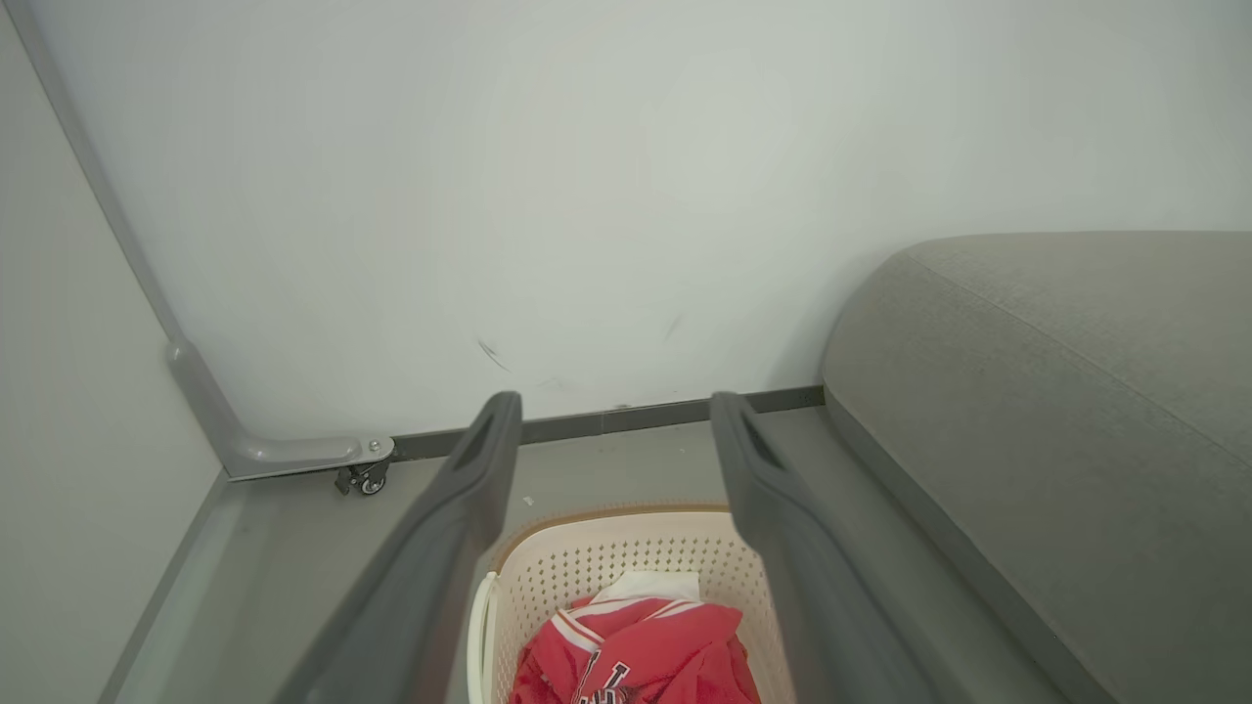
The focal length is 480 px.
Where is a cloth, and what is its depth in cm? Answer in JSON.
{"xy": [632, 648], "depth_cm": 41.9}
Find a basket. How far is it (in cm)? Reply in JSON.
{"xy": [567, 558], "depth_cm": 48.4}
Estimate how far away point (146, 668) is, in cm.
43.0
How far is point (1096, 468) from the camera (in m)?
0.386
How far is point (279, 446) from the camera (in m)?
0.609
